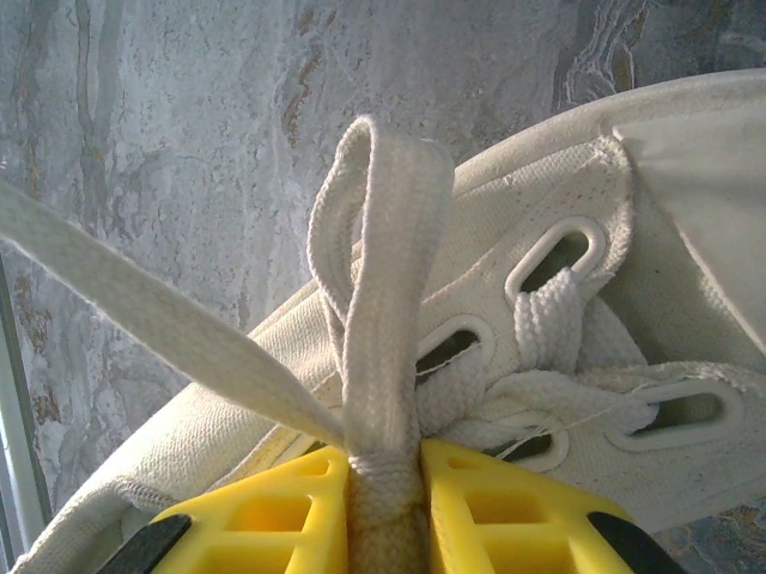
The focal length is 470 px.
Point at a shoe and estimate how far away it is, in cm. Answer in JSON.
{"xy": [557, 316], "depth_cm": 9.0}
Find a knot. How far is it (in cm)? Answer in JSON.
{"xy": [387, 487], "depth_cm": 7.7}
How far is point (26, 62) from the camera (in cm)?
21.1
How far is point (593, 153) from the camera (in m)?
0.096
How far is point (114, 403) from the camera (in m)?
0.205
